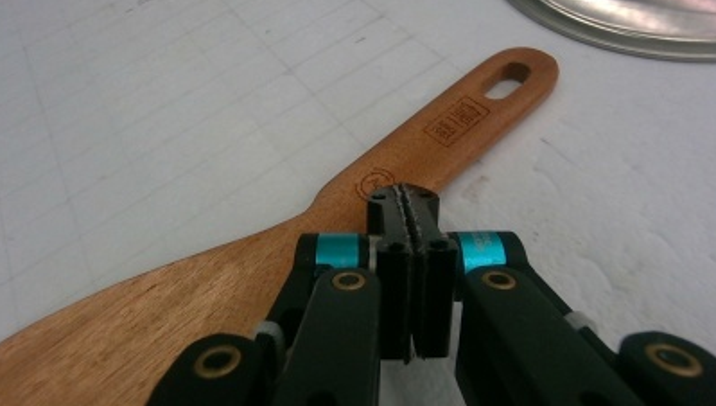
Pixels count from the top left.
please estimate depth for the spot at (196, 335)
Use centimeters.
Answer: 9.0 cm
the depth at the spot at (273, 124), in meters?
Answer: 0.144 m
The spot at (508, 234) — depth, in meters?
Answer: 0.079 m
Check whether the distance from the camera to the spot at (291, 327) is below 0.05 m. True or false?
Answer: False
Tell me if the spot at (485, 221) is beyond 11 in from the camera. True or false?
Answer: False
